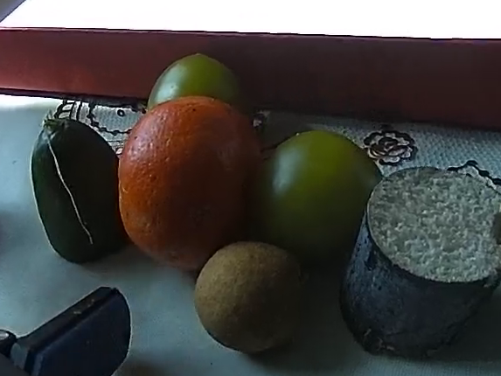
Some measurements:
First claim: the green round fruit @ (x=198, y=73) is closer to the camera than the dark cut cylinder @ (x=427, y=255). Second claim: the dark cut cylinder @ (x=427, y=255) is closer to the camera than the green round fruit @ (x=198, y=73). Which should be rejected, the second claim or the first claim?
the first claim

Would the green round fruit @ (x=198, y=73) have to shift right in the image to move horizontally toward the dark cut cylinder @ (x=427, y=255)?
yes

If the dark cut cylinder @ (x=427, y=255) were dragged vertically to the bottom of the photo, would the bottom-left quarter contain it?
no

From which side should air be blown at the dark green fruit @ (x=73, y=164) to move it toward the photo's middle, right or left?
left

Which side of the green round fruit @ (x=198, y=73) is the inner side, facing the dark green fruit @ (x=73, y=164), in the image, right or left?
left

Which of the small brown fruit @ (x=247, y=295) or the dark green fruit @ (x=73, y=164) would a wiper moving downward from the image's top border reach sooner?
the dark green fruit

